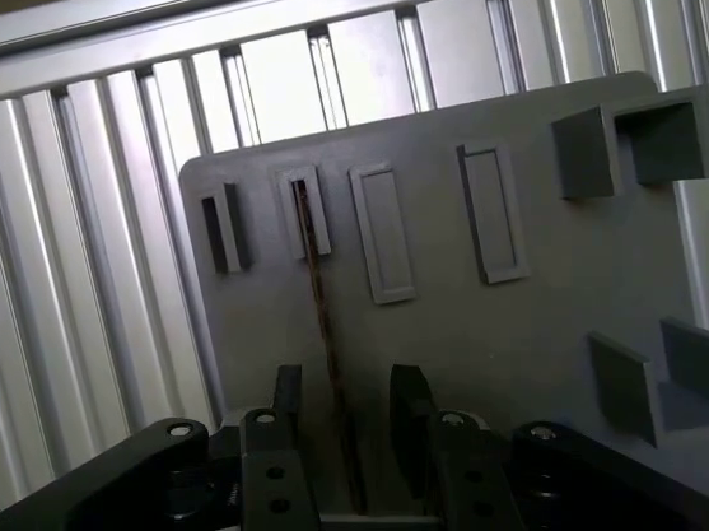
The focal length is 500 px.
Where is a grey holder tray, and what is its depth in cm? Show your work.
Pixel: (463, 270)
Edge pixels: (206, 311), (687, 283)
Span in the image = √((687 - 206)² + (311 - 283)²) = 482 px
Real span ≈ 20.8 cm
Depth = focal length × real span / span in the image = 500 × 20.8 / 482 = 21.6 cm
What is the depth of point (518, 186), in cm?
21.2
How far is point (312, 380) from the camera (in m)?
0.219
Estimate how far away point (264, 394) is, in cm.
22.1
